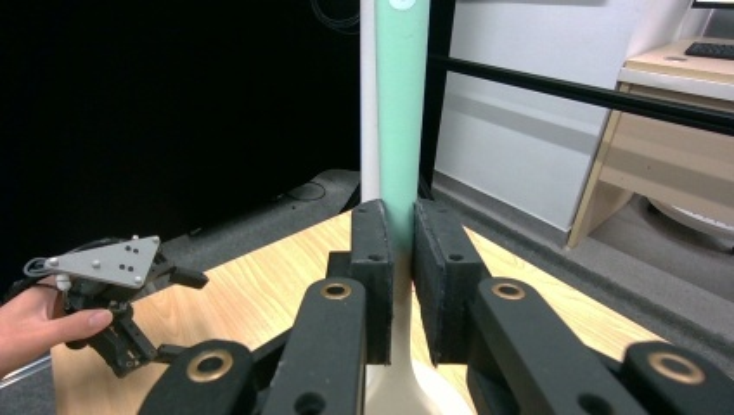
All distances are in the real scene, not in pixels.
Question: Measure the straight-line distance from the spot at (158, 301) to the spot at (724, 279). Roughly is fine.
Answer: That's roughly 184 centimeters.

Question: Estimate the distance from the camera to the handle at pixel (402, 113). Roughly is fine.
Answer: 9 centimeters.

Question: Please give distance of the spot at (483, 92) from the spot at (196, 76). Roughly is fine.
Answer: About 112 centimeters, straight-line.

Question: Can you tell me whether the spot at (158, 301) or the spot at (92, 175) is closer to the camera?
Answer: It's the spot at (158, 301).

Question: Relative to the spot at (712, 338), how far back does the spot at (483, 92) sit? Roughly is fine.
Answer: Just about 42 centimeters.

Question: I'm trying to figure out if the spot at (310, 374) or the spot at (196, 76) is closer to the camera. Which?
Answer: The spot at (310, 374), it seems.

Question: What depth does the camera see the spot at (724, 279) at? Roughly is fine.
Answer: 139 centimeters, roughly.

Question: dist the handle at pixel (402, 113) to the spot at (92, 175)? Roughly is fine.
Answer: That's roughly 141 centimeters.

